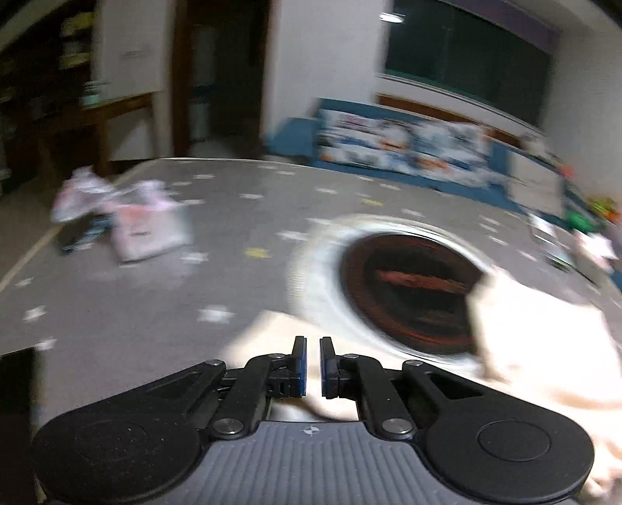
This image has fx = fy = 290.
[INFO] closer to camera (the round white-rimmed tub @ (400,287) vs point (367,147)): round white-rimmed tub @ (400,287)
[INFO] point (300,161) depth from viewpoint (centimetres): 131.7
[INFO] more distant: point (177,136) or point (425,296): point (177,136)
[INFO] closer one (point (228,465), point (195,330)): point (228,465)
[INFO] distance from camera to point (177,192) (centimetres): 46.5
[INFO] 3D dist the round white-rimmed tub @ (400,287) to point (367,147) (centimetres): 161.6
